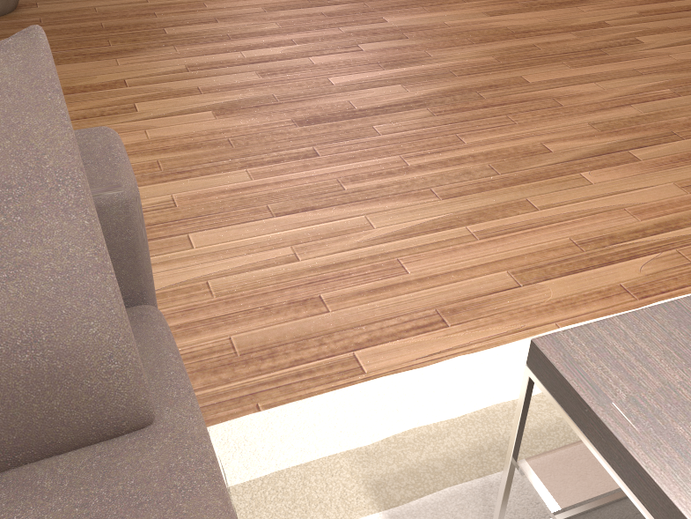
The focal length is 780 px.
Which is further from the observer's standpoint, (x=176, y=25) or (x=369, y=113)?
(x=176, y=25)

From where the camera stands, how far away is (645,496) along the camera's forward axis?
107 centimetres

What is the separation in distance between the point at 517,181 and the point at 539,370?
163 centimetres

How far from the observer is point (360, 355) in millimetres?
2045

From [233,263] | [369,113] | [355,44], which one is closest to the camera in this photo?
[233,263]

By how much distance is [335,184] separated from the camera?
2751 millimetres

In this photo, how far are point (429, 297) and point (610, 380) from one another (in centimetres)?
107

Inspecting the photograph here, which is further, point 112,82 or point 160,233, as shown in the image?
point 112,82

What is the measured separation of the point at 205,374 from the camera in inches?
77.8

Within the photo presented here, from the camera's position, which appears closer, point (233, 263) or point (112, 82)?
point (233, 263)

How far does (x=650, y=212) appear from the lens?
8.69 ft

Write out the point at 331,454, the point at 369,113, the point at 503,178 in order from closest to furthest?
the point at 331,454 → the point at 503,178 → the point at 369,113

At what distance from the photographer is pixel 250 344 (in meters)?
2.07

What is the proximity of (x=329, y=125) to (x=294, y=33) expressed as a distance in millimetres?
1053

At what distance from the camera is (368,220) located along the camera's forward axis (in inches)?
101

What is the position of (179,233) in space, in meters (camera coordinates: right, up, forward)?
(-0.53, 0.08, 2.48)

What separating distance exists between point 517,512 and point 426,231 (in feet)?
3.53

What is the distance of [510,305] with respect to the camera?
2.23 m

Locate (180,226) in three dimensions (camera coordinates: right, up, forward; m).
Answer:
(-0.53, 0.10, 2.51)

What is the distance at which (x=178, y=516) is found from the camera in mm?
989

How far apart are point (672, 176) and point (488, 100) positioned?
0.87 m

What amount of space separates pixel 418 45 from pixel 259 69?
841 millimetres

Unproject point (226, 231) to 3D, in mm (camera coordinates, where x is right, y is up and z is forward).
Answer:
(-379, 90, 2497)
